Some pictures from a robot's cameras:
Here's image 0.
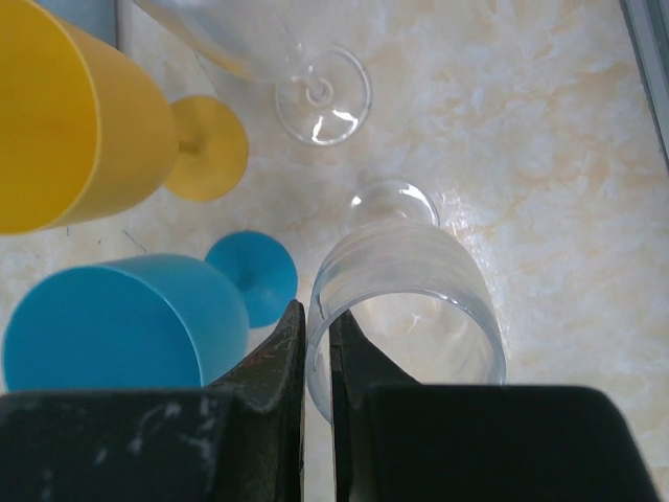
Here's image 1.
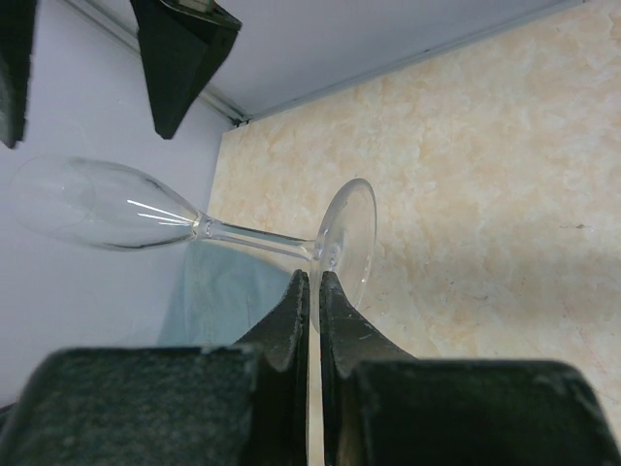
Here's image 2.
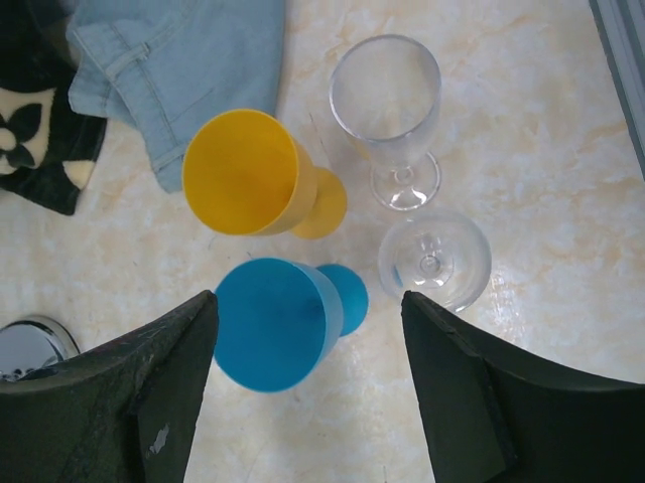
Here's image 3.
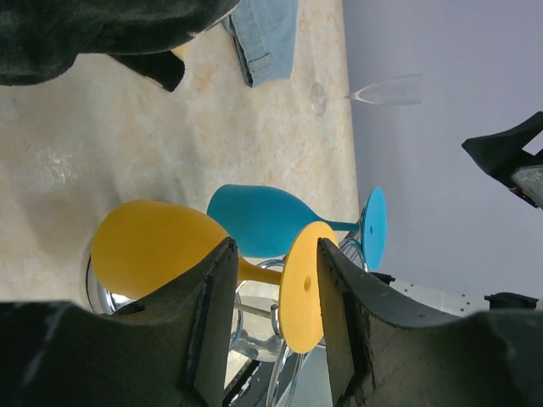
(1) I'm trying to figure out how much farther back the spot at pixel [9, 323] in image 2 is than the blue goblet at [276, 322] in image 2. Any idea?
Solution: 7.7 inches.
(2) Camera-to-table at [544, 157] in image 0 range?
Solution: It's roughly 10.8 inches from the lens.
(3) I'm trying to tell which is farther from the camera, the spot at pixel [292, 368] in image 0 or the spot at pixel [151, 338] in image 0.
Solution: The spot at pixel [151, 338] in image 0 is further.
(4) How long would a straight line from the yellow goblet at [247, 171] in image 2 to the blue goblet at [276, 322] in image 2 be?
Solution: Around 4.9 inches, point to point.
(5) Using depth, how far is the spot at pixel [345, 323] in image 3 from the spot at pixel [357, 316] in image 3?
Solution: approx 0.5 inches
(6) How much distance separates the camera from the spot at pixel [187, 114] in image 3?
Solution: Maybe 16.4 inches.
